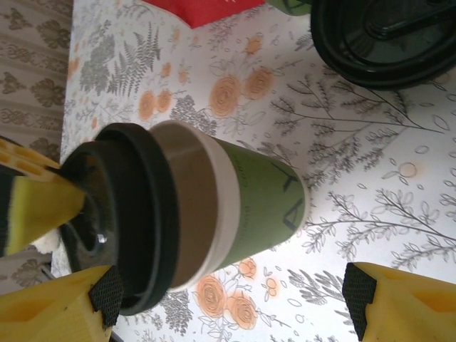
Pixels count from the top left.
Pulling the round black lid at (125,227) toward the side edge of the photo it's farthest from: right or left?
right
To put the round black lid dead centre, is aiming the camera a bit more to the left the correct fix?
yes
